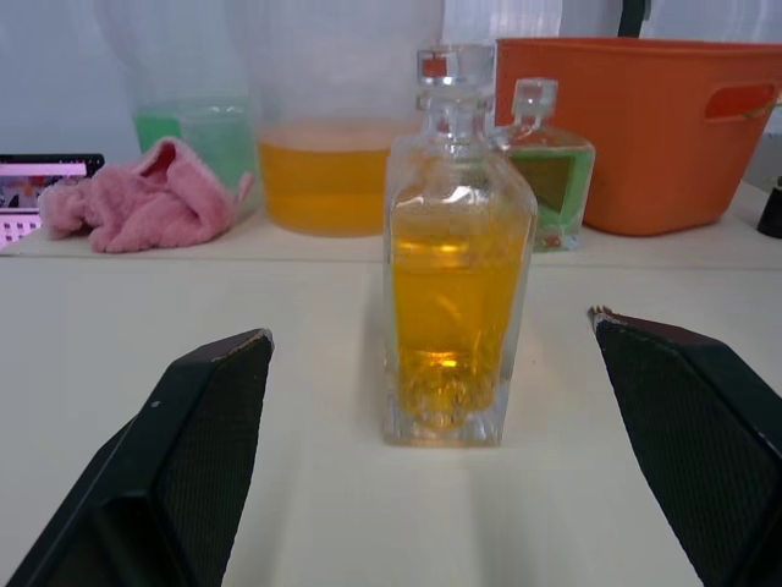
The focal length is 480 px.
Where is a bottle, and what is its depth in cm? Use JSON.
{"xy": [456, 268], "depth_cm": 17.5}
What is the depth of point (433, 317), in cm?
18.6
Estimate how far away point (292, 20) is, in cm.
34.1
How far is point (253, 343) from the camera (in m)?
0.091
